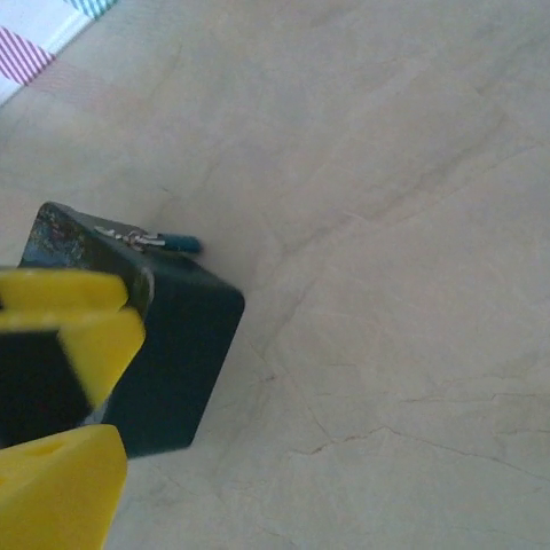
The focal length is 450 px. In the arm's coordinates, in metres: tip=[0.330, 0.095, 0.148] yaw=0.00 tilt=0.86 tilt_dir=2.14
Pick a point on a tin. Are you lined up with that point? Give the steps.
Tin: pixel (174, 343)
Going straight down, the gripper lands at: (507, 409)
Error right in the picture ≈ -0.178 m
Error up in the picture ≈ 0.037 m
Picture right, in the arm's axes = (cos(yaw), sin(yaw)) = (cos(0.00), sin(0.00)) = (1.000, 0.000)
Picture up, in the arm's axes = (-sin(yaw), cos(yaw)) = (0.000, 1.000)
Move = error right · picture right + error up · picture up = -0.178 · (1.000, 0.000) + 0.037 · (0.000, 1.000) = (-0.178, 0.037) m
New position = tip + move = (0.330, 0.095) + (-0.178, 0.037) = (0.152, 0.132) m
Distance to move = √((-0.178)² + 0.037²) = 0.182 m
Lined up (within 0.02 m)? 0.182 ≥ 0.02, so no
